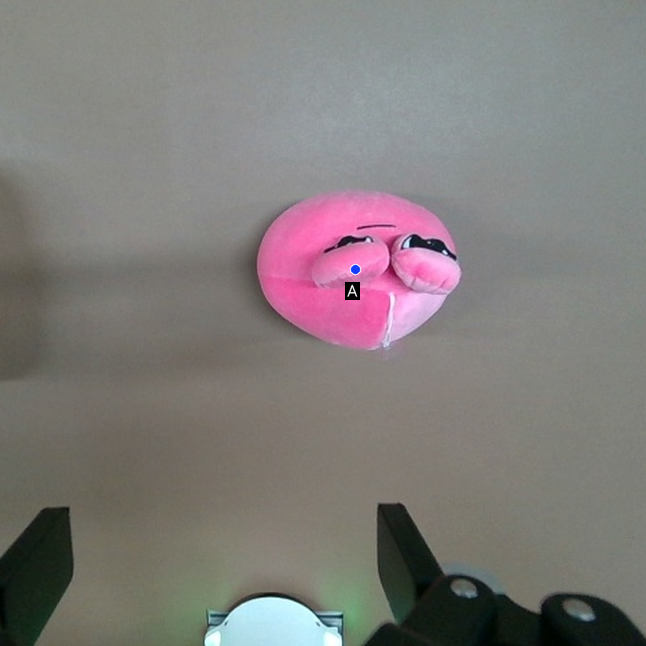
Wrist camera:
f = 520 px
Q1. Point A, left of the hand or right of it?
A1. Right.

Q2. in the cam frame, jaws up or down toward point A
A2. Direction: up.

